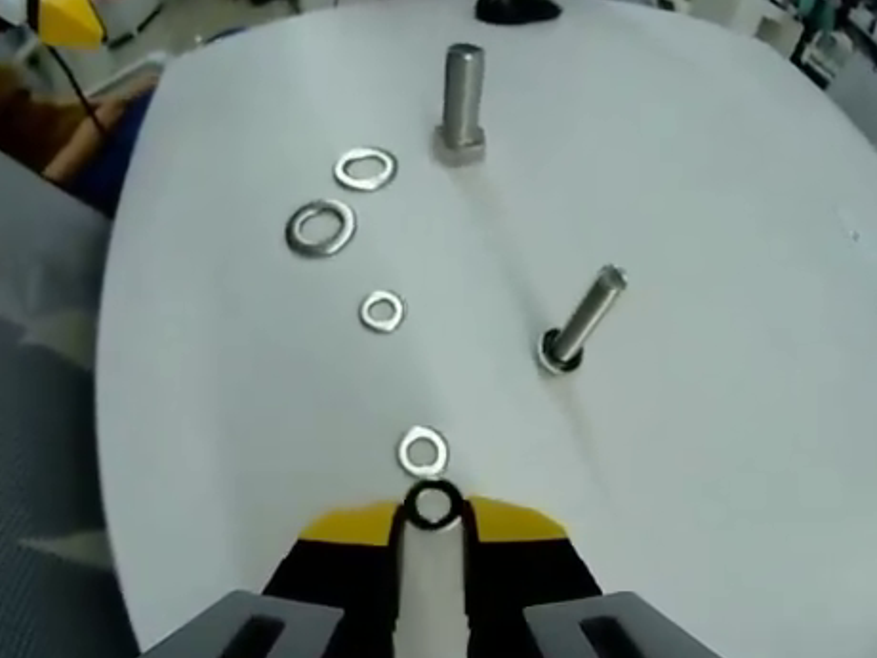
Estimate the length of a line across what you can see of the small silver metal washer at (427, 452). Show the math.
Actual size ≈ 1.8 cm
Edges: (397, 452), (447, 452)
Apparent size = 447 − 397 = 50 px
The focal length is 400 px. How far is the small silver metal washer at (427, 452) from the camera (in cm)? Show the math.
Depth = focal length × actual size ÷ apparent size = 400 × 1.8 ÷ 50 = 14.4 cm
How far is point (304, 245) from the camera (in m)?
0.189
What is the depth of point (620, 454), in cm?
14.1
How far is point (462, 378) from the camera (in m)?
0.159
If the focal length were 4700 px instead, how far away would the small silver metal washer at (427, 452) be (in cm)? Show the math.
Depth = focal length × actual size ÷ apparent size = 4700 × 1.8 ÷ 50 = 169.2 cm
